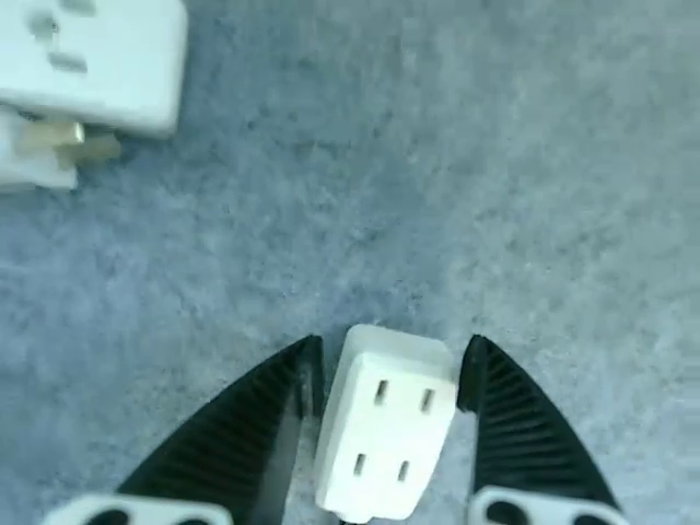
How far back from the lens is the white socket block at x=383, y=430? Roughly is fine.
12 cm
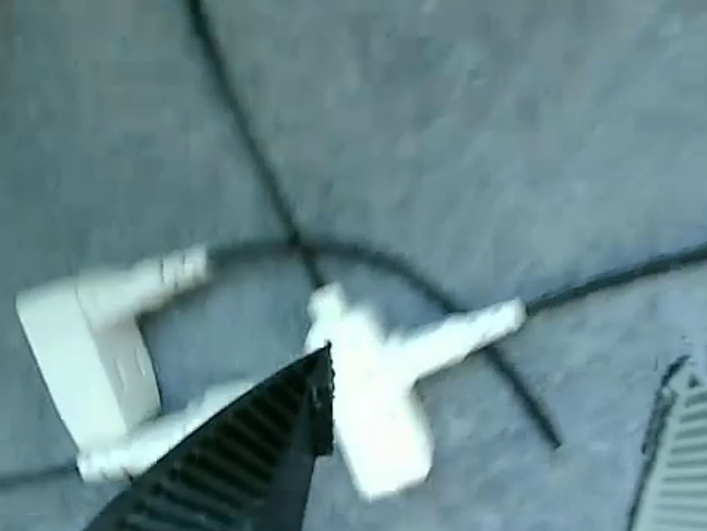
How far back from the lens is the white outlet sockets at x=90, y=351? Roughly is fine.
20 cm
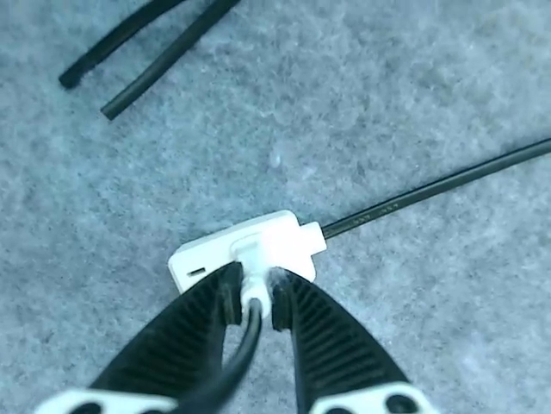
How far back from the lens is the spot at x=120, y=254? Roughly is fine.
13 cm
